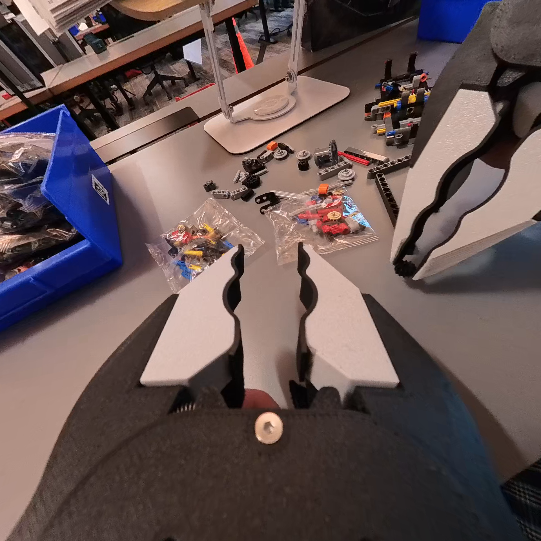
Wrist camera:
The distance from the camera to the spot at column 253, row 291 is 8.1 inches.
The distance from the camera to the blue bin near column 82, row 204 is 9.3 inches.
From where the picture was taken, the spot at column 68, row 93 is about 48.6 inches away.
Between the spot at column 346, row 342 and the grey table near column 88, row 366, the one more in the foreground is the spot at column 346, row 342.
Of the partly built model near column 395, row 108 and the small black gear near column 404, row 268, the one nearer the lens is the small black gear.
